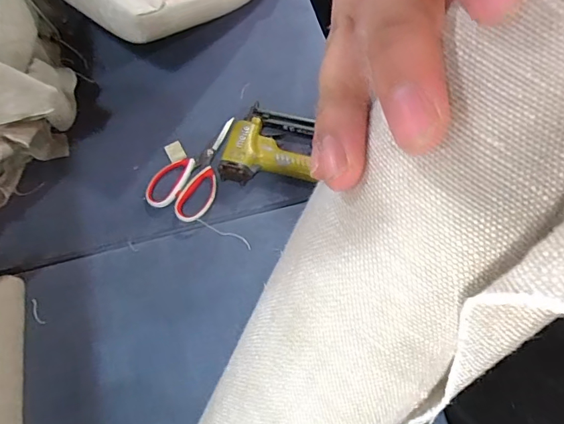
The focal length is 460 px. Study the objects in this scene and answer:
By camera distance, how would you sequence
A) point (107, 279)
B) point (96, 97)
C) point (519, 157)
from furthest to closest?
1. point (96, 97)
2. point (107, 279)
3. point (519, 157)

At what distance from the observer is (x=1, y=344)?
1.913 feet

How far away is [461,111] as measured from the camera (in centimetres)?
11.0

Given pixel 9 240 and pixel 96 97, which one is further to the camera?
pixel 96 97

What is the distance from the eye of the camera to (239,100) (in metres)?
0.758

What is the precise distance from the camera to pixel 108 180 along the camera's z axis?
28.74 inches

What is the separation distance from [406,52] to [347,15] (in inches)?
2.03

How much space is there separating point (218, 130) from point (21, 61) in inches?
11.43

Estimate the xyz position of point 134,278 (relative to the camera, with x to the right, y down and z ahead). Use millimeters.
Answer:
(-215, 96, 670)

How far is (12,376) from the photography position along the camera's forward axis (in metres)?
0.578

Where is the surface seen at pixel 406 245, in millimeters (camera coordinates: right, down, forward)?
(33, 9, 122)

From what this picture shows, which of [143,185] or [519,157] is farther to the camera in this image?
[143,185]

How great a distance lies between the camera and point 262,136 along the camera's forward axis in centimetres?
70.3

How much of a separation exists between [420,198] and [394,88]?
2.9cm

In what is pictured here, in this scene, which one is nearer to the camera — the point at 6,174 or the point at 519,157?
the point at 519,157

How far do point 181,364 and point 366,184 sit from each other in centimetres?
57.3

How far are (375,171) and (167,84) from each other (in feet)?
2.438

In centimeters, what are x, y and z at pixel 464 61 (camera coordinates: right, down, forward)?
(4.4, -3.6, 11.0)

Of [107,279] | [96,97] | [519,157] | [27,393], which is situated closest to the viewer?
[519,157]

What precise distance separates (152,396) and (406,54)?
2.018ft

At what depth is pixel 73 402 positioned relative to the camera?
59.6 centimetres

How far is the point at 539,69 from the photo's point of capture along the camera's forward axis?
0.101 m

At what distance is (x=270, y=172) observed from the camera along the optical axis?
0.695m
